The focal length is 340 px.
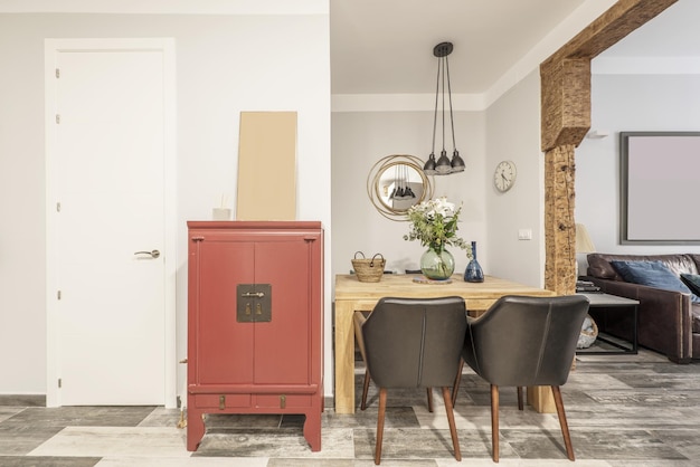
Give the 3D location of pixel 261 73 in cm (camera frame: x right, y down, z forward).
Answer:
(-62, -113, 239)

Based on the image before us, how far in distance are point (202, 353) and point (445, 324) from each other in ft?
4.32

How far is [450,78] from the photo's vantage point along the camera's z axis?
4.00 meters

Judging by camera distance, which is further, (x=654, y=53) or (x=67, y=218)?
(x=654, y=53)

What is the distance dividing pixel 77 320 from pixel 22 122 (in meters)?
1.42

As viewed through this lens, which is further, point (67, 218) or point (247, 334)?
point (67, 218)

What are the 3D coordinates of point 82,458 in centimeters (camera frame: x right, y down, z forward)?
(-141, 118, 179)

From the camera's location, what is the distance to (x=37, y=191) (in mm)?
2365

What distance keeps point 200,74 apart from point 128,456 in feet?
7.81

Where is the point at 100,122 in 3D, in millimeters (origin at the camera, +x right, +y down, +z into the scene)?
(-1730, -770, 2363)

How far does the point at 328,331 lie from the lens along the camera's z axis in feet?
7.80

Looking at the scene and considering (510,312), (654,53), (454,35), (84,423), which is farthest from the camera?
(654,53)

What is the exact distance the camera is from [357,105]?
14.4 feet

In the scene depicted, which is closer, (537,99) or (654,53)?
(537,99)

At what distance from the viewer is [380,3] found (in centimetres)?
269

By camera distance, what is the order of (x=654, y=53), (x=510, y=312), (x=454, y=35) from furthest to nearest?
(x=654, y=53)
(x=454, y=35)
(x=510, y=312)

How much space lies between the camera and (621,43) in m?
3.64

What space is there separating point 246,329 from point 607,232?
176 inches

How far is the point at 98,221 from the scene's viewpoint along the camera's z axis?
2.35 metres

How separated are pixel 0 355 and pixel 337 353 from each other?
7.69 feet

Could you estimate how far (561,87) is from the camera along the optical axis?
2854 mm

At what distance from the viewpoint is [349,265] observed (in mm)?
4383

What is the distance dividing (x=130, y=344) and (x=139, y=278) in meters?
0.45
